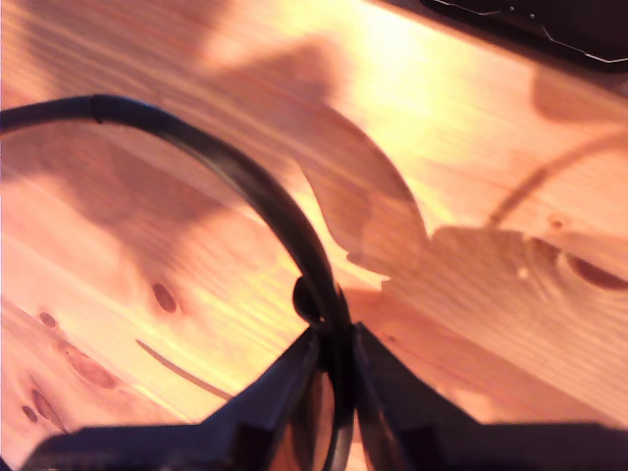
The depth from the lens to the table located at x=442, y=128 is 13.4 centimetres.
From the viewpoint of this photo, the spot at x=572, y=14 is 11.2 centimetres away.
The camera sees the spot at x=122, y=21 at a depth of 16.6 centimetres.
